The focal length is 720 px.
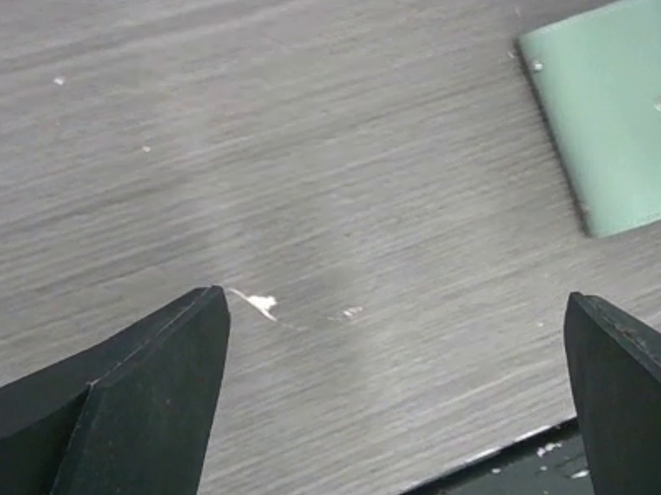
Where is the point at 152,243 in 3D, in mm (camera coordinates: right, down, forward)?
(-74, -2, 313)

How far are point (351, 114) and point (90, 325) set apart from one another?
0.14m

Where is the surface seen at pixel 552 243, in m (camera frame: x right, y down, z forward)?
(0.107, -0.002, 0.334)

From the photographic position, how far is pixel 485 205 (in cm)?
33.1

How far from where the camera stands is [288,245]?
32.0cm

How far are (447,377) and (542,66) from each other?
0.15m

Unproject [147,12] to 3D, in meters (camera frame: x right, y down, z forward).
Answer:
(-0.079, -0.103, 0.317)

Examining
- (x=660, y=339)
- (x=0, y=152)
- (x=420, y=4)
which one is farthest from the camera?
(x=420, y=4)

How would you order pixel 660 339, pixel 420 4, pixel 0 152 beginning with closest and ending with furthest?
pixel 660 339 → pixel 0 152 → pixel 420 4

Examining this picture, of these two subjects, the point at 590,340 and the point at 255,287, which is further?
the point at 255,287

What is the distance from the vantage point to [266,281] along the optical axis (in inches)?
12.51

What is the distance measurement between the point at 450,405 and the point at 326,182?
0.12 metres

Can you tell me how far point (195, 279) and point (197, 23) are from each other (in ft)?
0.37

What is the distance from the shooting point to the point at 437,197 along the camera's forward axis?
0.33m

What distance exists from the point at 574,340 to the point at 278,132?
0.681 ft

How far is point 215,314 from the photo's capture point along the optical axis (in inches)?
5.81

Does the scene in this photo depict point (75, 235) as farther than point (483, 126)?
No

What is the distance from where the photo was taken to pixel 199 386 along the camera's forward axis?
13.5 cm

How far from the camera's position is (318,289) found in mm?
320

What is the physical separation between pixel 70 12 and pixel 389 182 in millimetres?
156

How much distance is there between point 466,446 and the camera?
0.33 m

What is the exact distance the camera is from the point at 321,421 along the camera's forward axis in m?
0.32

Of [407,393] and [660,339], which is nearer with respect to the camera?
[660,339]
